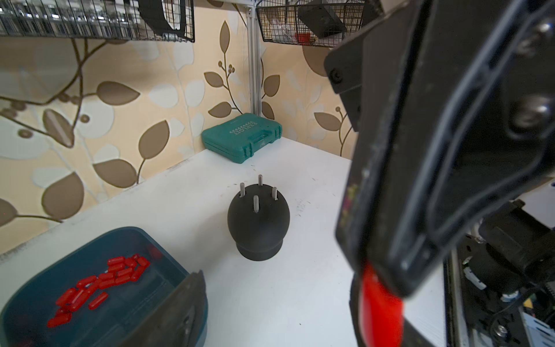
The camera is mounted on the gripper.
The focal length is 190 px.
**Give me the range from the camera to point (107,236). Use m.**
0.325 m or so.

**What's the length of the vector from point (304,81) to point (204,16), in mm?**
I get 364 mm.

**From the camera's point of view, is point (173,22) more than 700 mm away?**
no

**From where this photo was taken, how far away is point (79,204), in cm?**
It's about 45.3 cm away.

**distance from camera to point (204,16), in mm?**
561 mm.

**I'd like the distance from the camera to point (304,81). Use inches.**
Estimated at 28.0 in.

